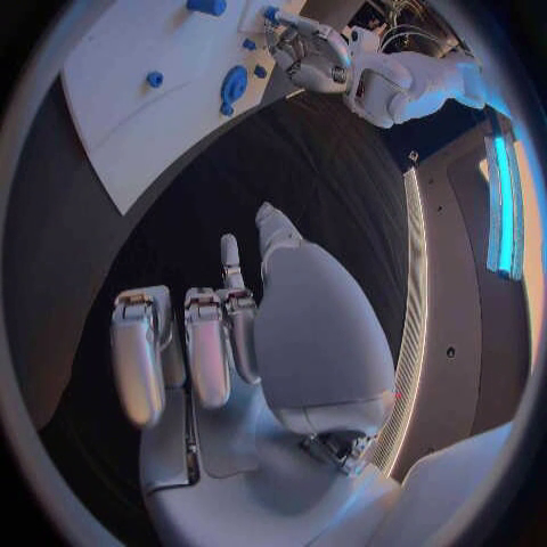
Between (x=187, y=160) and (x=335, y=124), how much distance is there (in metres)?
1.41

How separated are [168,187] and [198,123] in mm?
113

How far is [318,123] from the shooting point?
36.88 inches

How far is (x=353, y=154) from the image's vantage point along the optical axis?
1039mm

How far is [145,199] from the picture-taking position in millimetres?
202

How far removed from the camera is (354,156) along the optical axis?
1037mm

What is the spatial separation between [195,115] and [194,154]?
0.10 m

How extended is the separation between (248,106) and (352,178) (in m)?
0.97

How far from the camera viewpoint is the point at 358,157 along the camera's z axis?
1055mm

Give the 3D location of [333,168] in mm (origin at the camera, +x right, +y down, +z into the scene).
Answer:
(434, -576, 895)

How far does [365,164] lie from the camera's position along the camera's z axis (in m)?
1.07

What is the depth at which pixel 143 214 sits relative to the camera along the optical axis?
21.5 centimetres

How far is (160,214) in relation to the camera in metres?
0.24

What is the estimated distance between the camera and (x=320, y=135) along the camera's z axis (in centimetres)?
92.0

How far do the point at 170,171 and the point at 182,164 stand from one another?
0.108 feet

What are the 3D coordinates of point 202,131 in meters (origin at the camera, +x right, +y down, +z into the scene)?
(-0.126, -0.213, 0.223)

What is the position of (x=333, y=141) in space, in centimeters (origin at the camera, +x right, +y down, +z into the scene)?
(50.1, -83.1, 97.1)
